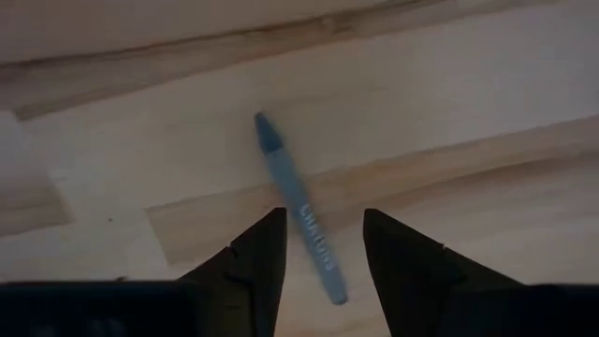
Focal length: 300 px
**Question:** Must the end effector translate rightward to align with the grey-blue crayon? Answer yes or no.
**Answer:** no

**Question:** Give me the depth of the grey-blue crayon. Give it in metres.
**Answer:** 0.12 metres

